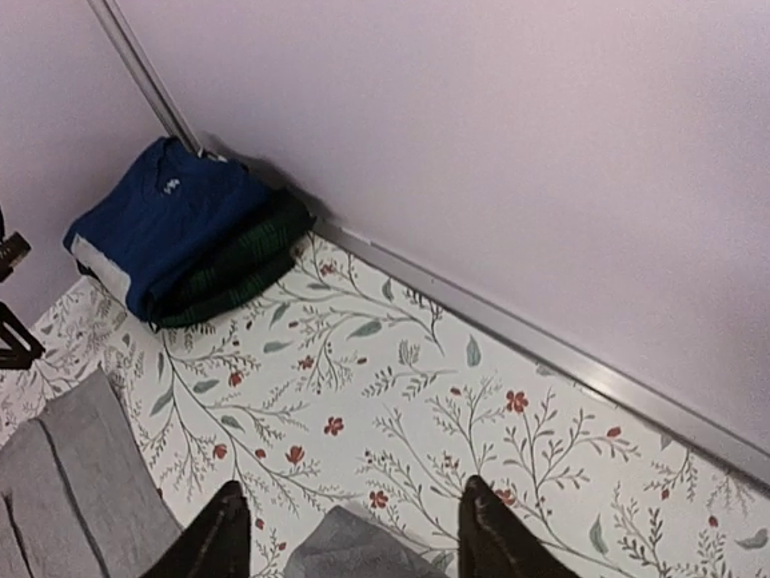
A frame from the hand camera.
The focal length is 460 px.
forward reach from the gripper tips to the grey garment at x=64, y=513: 159 millimetres
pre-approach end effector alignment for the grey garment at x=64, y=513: left: 293 millimetres, down: 298 millimetres
